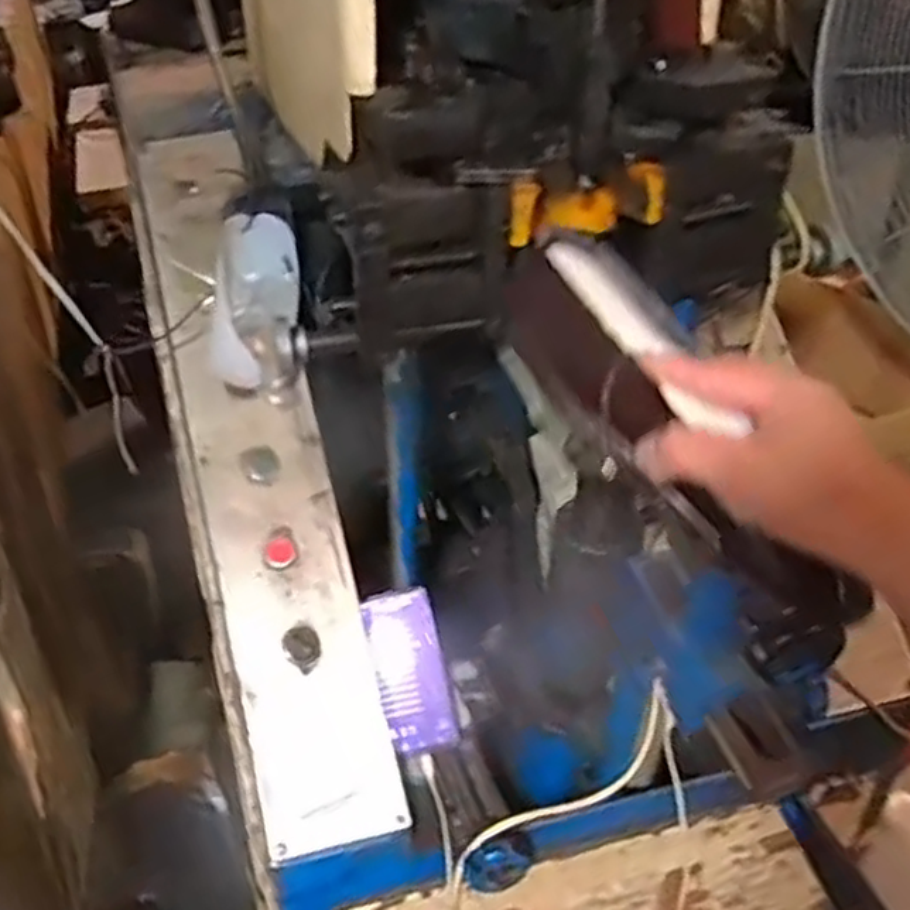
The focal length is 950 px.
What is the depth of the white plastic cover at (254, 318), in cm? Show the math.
Opposite edges: (255, 212), (255, 394)
True size ≈ 17.3 cm
Apparent size = 394 − 212 = 182 px
Distance = focal length × true size ÷ apparent size = 950 × 17.3 ÷ 182 = 90.3 cm
